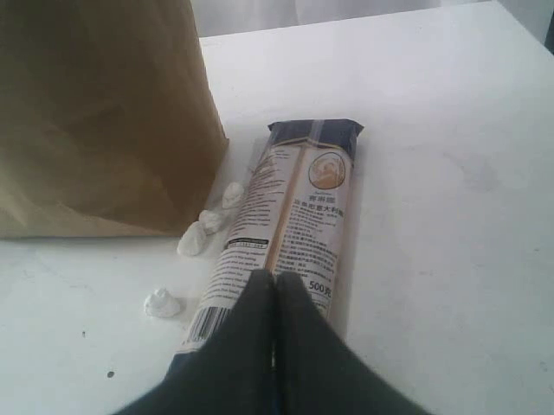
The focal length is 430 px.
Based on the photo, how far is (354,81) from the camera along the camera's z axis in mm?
519

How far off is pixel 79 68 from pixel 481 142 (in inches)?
13.33

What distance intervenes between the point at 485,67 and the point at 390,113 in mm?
139

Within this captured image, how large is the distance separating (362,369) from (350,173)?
29.3 centimetres

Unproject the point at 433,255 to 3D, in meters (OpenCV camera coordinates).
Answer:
(0.113, 0.048, 0.309)

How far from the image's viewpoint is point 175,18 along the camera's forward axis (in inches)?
11.68

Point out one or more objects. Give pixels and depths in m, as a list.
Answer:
- long dark pasta packet [294, 217]: 0.319 m

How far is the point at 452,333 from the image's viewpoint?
26.3 centimetres

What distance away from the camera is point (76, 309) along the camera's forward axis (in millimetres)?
322

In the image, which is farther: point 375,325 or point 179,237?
point 179,237

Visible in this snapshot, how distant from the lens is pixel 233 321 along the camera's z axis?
0.287 feet

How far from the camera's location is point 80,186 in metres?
0.30

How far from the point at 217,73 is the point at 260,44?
10.1 centimetres

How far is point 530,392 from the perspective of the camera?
0.759 ft

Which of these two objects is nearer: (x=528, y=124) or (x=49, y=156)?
(x=49, y=156)

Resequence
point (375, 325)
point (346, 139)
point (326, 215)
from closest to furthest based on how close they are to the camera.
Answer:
point (375, 325) < point (326, 215) < point (346, 139)

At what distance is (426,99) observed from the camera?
0.47 m

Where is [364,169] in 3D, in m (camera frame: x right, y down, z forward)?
(0.081, -0.019, 0.392)
